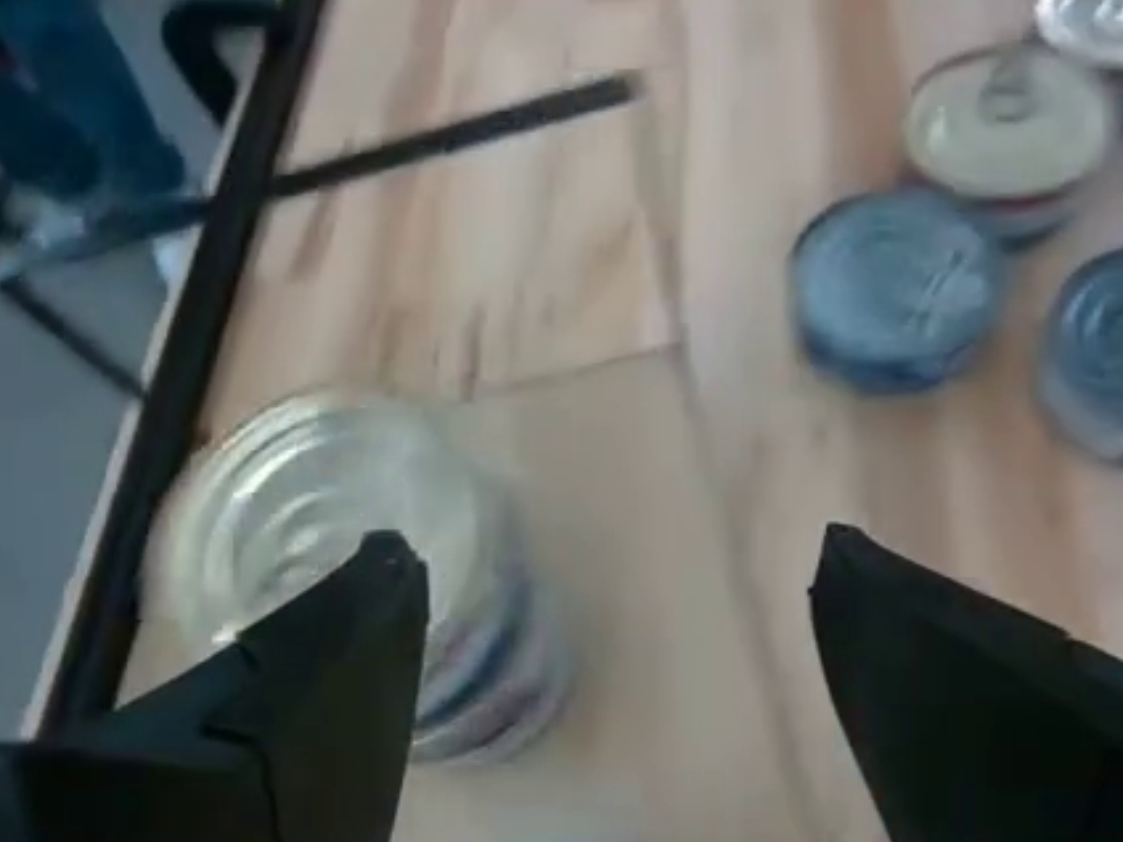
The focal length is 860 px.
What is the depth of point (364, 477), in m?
0.207
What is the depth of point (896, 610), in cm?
8.4
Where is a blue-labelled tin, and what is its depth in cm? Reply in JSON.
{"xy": [896, 268], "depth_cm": 35.4}
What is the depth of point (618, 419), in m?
0.335
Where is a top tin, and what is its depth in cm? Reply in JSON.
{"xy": [997, 144], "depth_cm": 35.7}
